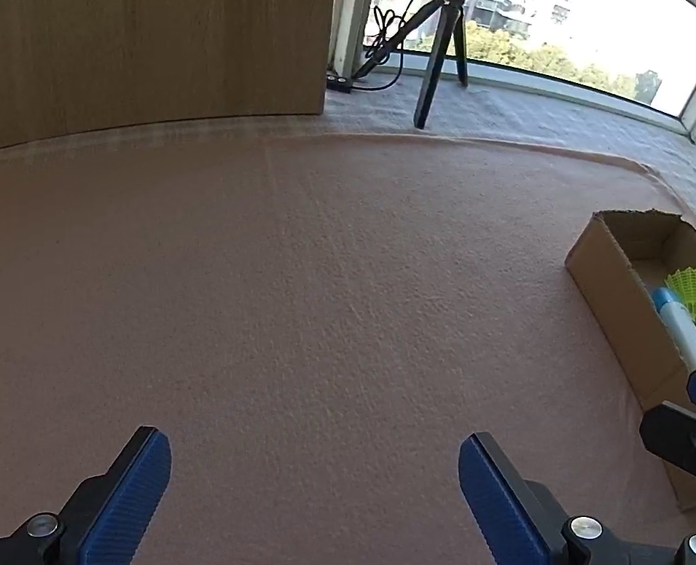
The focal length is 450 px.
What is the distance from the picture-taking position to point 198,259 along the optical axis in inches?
12.55

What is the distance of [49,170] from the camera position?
361 mm

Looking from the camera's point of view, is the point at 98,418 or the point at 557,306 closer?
the point at 98,418

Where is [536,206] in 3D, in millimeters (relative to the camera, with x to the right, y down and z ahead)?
(201, -82, 444)

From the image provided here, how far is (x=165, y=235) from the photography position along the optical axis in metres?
0.329

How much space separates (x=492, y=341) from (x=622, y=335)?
0.401 feet

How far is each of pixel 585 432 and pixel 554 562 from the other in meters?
0.262

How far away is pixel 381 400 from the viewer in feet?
0.891

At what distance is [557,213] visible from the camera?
44.3cm

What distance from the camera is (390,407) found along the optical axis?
270mm

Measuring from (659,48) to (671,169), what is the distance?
0.300 m

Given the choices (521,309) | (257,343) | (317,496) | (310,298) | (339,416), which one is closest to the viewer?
(317,496)

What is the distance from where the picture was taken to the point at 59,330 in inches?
10.17

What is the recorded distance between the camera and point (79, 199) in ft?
1.121

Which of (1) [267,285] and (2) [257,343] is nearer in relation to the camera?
(2) [257,343]

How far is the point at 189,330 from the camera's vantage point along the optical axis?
0.915 feet

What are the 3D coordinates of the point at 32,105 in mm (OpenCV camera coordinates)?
(-330, -197, 364)

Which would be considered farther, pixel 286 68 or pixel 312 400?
pixel 286 68

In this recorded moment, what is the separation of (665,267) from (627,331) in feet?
0.583

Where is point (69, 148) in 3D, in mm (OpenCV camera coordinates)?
(-286, -145, 388)

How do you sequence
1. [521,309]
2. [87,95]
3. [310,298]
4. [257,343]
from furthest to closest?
[87,95] → [521,309] → [310,298] → [257,343]

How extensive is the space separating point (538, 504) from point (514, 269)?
317mm

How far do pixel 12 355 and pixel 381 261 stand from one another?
0.282 meters
